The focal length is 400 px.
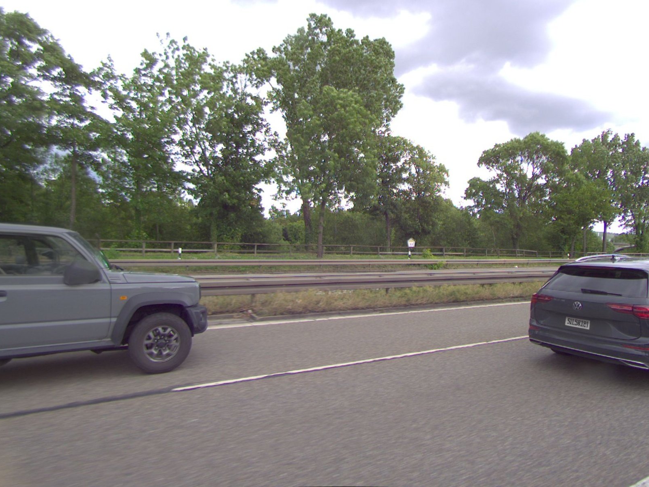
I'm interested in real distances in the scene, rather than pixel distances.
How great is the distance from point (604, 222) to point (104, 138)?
67821 millimetres

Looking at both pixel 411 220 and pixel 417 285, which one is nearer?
pixel 417 285

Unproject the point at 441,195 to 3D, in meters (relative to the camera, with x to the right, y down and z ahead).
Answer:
(11.11, -4.40, 37.49)

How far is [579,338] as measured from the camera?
3.80m

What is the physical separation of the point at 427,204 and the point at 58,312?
123ft

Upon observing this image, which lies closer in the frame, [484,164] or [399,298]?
[399,298]

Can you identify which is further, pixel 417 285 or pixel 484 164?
pixel 484 164

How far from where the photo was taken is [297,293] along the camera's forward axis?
30.5ft

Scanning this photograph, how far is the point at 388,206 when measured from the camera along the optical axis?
3674cm

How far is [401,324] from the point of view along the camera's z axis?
303 inches

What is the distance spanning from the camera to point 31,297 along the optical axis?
430 centimetres

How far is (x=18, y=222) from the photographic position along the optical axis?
93.7 feet

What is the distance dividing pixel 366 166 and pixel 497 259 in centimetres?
1807

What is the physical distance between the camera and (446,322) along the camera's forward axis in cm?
788

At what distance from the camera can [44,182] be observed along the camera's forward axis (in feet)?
99.8

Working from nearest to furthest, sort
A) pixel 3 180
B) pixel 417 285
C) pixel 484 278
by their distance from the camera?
pixel 417 285 → pixel 484 278 → pixel 3 180

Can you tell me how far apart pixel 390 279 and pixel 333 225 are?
1181 inches

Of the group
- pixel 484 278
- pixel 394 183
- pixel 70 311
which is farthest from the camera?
pixel 394 183

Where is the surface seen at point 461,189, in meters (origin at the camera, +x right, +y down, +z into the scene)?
(18.38, -6.90, 52.60)

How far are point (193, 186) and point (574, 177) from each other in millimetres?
41678

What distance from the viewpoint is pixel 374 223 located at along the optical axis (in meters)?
46.8

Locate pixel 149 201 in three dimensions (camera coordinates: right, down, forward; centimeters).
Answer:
(-1134, -261, 2667)

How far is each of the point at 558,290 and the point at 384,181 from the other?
3505 centimetres
